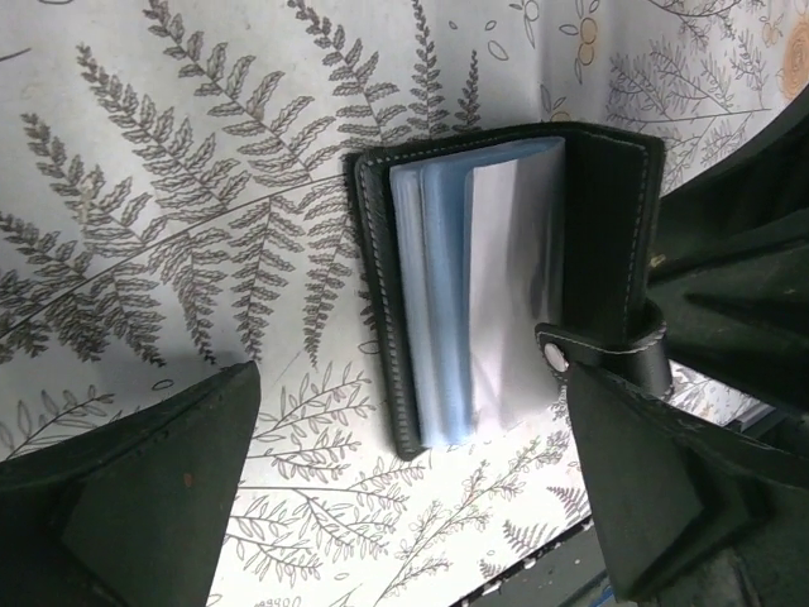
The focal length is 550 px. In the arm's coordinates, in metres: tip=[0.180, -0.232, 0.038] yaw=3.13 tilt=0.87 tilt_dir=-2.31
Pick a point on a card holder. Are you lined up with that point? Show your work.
Card holder: pixel (612, 157)
Spot straight below the gripper: (357, 348)
Gap right in the image: about 0.061 m
Gap up in the image: about 0.059 m
Image right, in the arm's axes = (cos(yaw), sin(yaw)) = (cos(3.13), sin(3.13)) = (-1.000, 0.012)
Image up, in the arm's axes = (-sin(yaw), cos(yaw)) = (-0.012, -1.000)
Move = gap right * image right + gap up * image up = 0.061 * (-1.000, 0.012) + 0.059 * (-0.012, -1.000) = (-0.062, -0.058) m
New position = tip + move = (0.180, -0.232) + (-0.062, -0.058) = (0.118, -0.290) m
Length of the move = sqrt((-0.062)^2 + (-0.058)^2) = 0.085 m
Lined up (within 0.02 m)? 0.085 >= 0.02, so no
